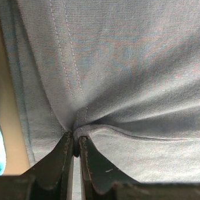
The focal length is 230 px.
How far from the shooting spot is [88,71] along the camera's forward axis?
12.1cm

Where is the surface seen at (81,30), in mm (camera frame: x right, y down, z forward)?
(-9, -33, 108)

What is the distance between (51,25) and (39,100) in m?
0.047

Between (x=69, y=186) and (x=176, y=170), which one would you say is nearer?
(x=69, y=186)

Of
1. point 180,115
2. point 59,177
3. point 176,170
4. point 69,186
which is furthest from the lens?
point 176,170

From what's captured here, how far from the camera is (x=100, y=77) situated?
12.5cm

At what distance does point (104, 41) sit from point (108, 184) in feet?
0.227

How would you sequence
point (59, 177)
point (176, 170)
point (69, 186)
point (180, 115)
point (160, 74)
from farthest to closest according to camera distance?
1. point (176, 170)
2. point (180, 115)
3. point (160, 74)
4. point (69, 186)
5. point (59, 177)

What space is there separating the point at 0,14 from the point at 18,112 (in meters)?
0.061

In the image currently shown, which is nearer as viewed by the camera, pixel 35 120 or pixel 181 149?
pixel 35 120

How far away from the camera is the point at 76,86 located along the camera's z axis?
0.125 metres

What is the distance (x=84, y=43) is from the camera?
112mm

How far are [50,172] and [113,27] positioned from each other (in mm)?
71

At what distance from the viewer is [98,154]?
0.339 ft

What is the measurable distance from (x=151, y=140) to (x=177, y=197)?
125 mm

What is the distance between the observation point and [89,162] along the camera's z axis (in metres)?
0.093

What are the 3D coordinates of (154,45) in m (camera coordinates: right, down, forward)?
(0.026, -0.026, 0.115)

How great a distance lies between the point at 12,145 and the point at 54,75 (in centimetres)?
7.2

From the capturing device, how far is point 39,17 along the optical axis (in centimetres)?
10.3

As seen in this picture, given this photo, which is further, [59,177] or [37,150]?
[37,150]

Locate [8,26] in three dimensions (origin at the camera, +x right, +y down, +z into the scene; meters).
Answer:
(-0.044, -0.036, 0.106)

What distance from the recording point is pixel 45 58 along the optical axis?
0.376 feet

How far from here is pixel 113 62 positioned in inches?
4.70
